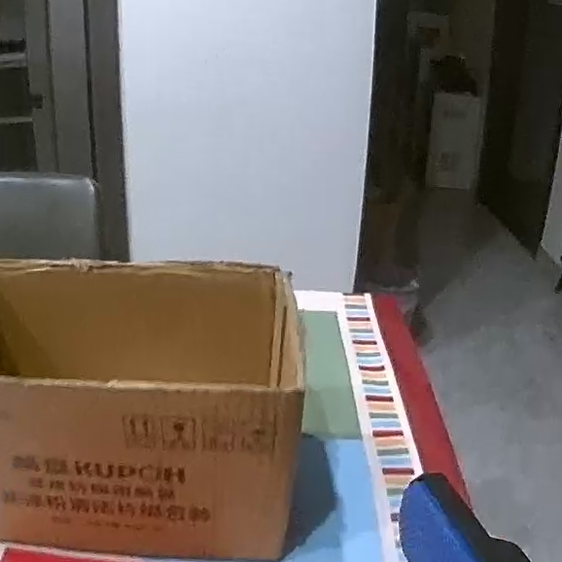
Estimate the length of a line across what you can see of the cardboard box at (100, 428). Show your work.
Actual size ≈ 20.2 cm
Edges: (96, 550), (106, 264)
Size in the image = √((106 - 96)² + (550 - 264)²) = 286 px
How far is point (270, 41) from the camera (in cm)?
126.8
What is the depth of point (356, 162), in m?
1.40
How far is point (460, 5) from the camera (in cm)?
309.1
